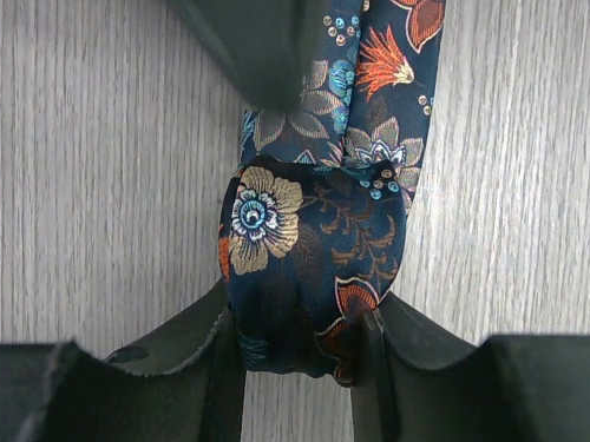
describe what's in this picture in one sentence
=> A folded navy floral fabric strip sits between dark gripper fingers on a pale grey streaked surface.
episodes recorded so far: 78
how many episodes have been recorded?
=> 78 episodes
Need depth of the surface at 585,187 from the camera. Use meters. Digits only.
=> 0.151
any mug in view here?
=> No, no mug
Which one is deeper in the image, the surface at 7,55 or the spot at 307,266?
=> surface at 7,55
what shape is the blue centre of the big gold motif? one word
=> Round
